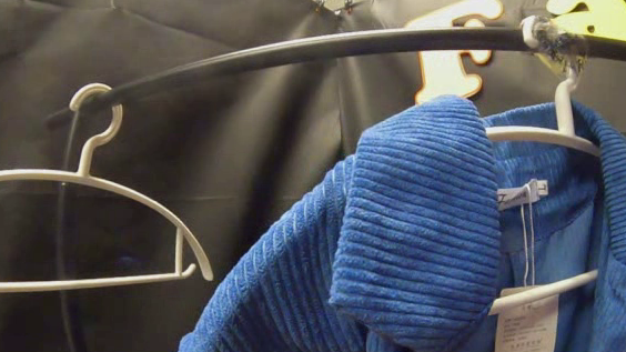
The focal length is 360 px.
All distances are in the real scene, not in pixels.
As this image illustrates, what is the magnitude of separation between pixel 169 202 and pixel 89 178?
1.189 feet

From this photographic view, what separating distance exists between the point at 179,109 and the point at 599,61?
830mm

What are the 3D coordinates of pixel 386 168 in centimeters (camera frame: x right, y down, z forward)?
(2.3, -0.3, 11.0)

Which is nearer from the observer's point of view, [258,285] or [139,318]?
[258,285]

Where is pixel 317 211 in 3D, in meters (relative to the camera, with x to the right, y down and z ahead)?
(0.002, 0.014, 0.124)

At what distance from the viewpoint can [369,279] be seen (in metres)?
0.097

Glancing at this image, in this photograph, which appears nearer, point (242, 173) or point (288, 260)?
point (288, 260)

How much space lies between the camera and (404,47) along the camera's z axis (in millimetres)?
196

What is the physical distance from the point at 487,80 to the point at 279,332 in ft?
2.383

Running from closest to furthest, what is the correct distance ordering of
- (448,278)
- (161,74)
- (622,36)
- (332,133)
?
(448,278), (161,74), (622,36), (332,133)

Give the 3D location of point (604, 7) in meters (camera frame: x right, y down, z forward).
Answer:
(0.592, -0.468, 0.497)

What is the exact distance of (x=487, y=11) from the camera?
0.685 meters

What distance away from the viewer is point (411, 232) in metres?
0.101

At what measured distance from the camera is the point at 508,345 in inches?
5.71

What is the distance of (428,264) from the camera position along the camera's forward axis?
98 mm

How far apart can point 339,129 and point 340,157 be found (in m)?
0.087

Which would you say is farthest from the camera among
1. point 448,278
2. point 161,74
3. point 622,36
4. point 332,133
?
point 332,133

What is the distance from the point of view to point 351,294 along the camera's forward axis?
9.5 cm

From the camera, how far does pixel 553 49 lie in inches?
6.37

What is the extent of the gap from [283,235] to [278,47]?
151 millimetres

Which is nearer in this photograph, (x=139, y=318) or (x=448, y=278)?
(x=448, y=278)

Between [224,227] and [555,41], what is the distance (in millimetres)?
634

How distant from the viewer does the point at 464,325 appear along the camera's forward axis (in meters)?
0.092
